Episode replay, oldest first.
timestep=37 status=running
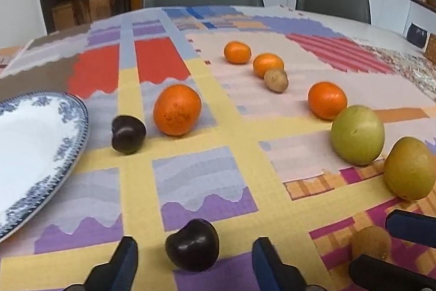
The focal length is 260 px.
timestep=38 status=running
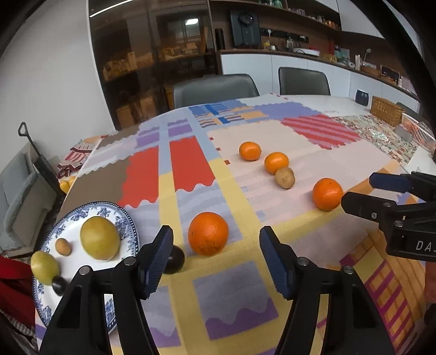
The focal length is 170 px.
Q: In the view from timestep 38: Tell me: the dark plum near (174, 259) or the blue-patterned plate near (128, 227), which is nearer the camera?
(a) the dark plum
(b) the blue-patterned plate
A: (a) the dark plum
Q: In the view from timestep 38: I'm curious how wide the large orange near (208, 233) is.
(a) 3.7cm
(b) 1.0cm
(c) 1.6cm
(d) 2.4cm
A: (a) 3.7cm
